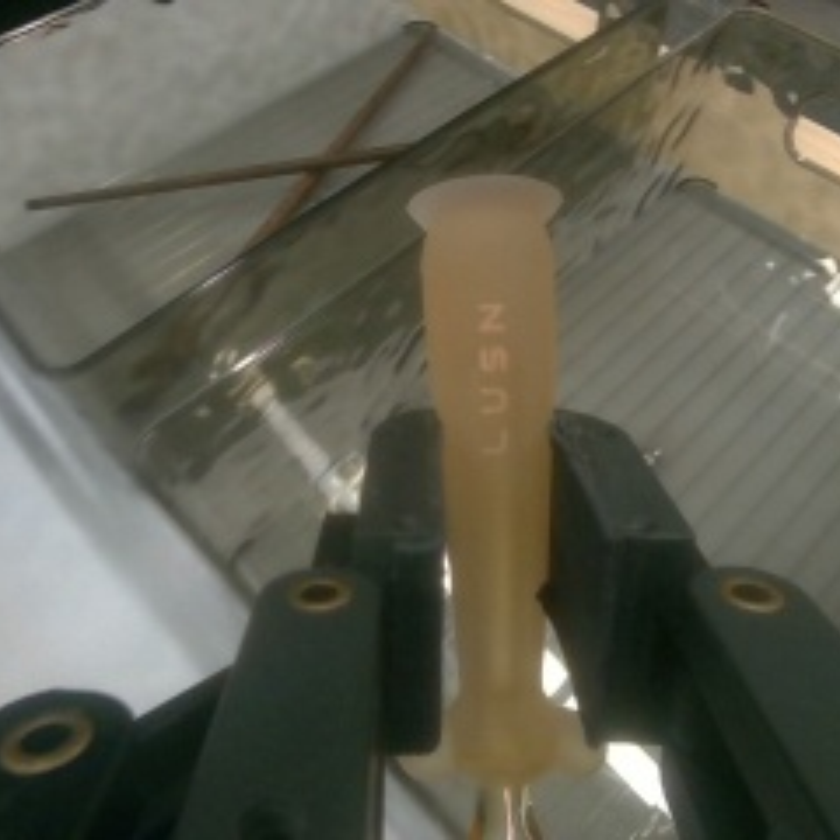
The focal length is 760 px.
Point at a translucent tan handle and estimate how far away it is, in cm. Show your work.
Pixel: (481, 215)
Opposite edges: (484, 176), (488, 782)
Span in pixels = sqrt((488 - 484)^2 + (782 - 176)^2) = 606 px
Physical span: about 6.6 cm
Depth = focal length * physical span / span in pixels = 760 * 6.6 / 606 = 8.3 cm
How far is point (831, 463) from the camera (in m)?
0.255
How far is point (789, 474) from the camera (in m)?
0.253
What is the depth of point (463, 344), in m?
0.081
